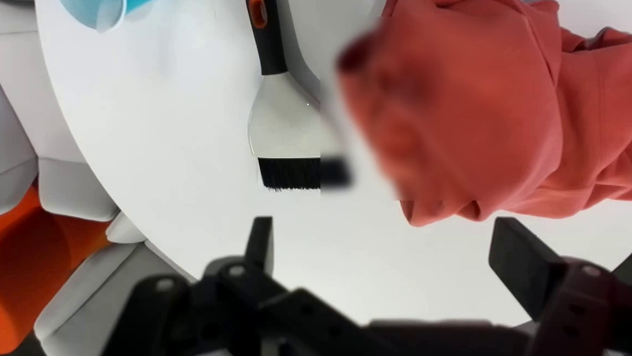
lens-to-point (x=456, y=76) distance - 358 mm
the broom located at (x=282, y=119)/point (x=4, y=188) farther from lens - Point (x=4, y=188)
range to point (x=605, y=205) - 522 mm
